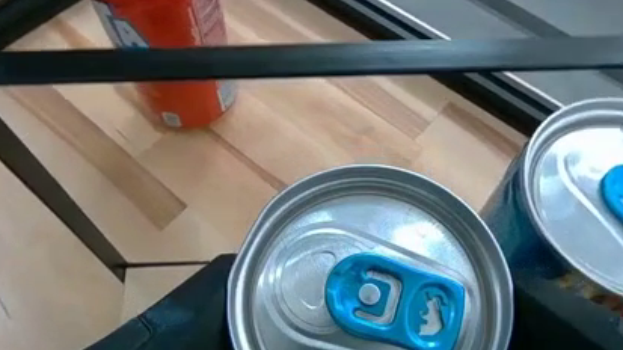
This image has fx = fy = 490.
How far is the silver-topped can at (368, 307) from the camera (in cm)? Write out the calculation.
Real size ≈ 5.0 cm
Opposite edges: (228, 307), (512, 307)
Size in pixels = 512 − 228 = 284 px
Distance from the camera = focal length × real size ÷ size in pixels = 490 × 5.0 ÷ 284 = 8.6 cm
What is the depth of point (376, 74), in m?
0.123
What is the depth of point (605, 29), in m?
1.563
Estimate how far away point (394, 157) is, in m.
0.323
